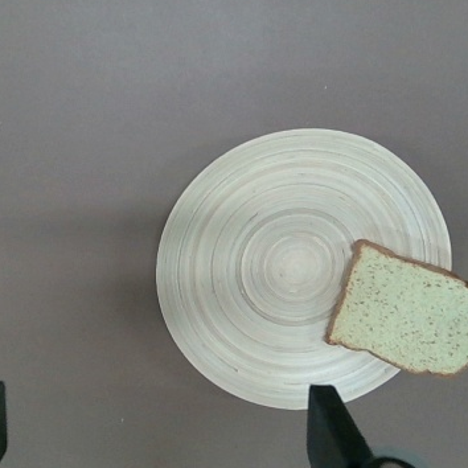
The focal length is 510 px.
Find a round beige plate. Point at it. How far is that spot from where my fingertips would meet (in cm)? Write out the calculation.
Where the fingertips would meet: pixel (159, 393), depth ≈ 16.4 cm
Round beige plate: pixel (267, 261), depth ≈ 54.2 cm
Forward = object depth − fingertip depth = 54.2 − 16.4 = 37.8 cm
Right of the fingertips ≈ 9.1 cm
Down from the fingertips ≈ 0.2 cm
Straight-line distance = √(forward² + right² + down²) = √(37.8² + 9.1² + 0.2²) = 38.9 cm
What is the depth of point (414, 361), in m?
0.508
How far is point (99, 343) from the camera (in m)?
0.569
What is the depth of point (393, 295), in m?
0.510
